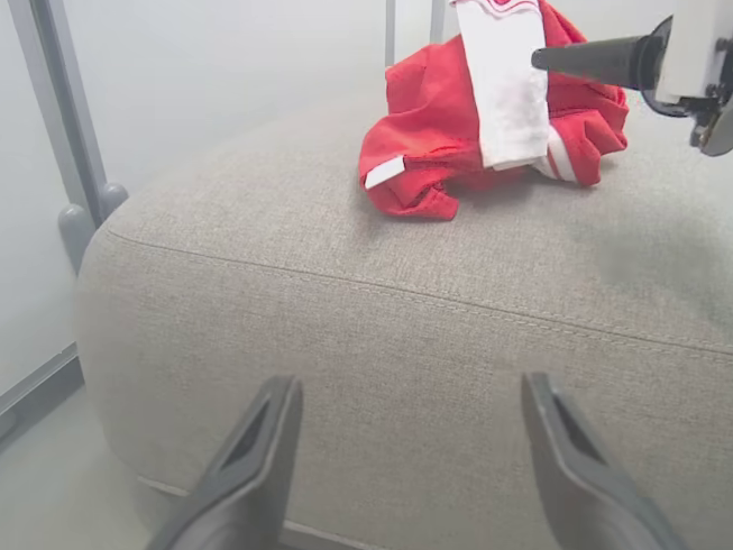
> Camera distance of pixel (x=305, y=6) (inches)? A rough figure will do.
About 45 inches
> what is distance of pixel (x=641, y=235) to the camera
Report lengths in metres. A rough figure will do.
About 0.34 metres
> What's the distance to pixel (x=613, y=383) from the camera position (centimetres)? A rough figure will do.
About 29 centimetres
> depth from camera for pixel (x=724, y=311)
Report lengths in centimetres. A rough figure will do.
About 29 centimetres
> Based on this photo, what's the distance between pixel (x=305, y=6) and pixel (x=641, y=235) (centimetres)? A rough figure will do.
About 98 centimetres
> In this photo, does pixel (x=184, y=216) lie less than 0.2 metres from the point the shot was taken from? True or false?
False
